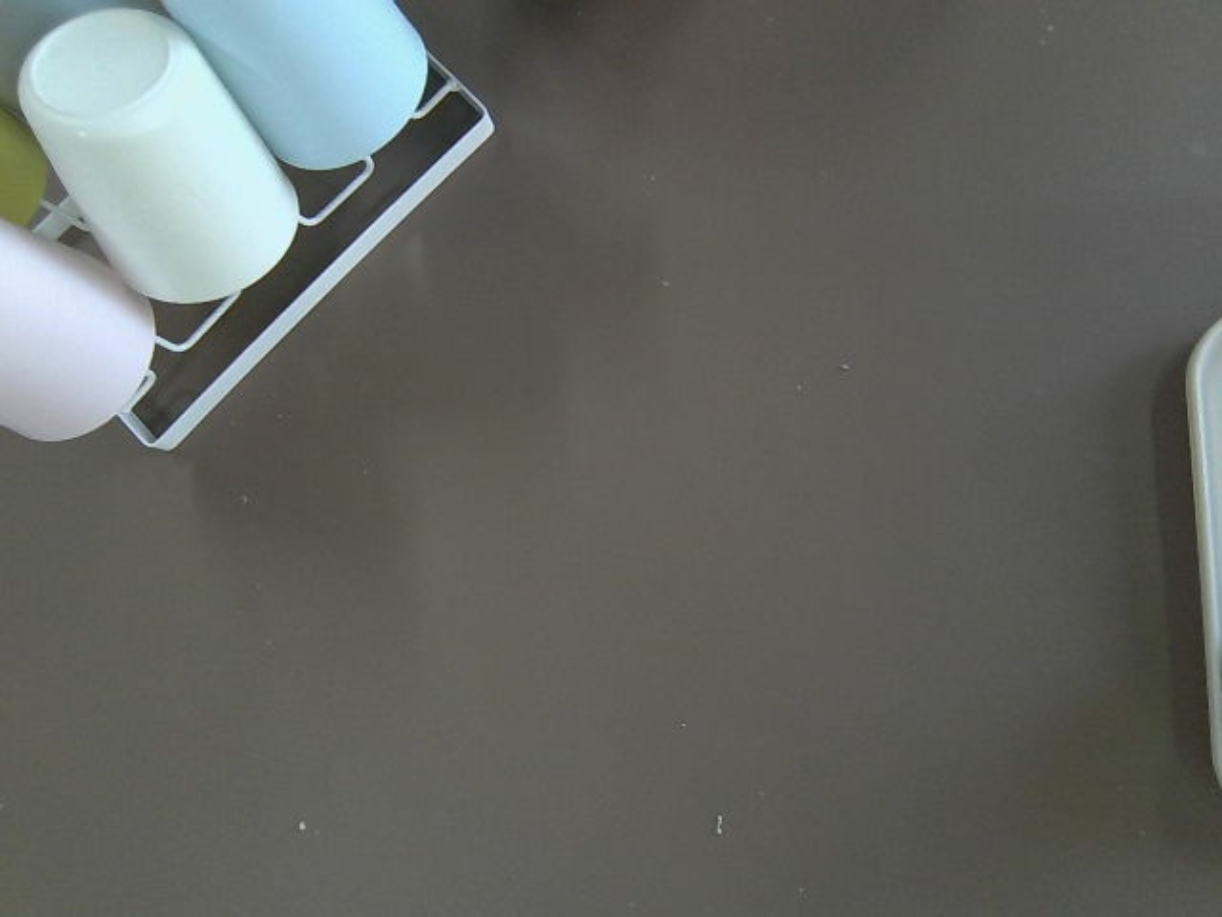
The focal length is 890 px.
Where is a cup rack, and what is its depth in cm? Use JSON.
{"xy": [214, 342], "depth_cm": 43.0}
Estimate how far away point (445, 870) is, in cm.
39.2
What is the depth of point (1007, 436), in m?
0.389
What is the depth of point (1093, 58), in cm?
40.5
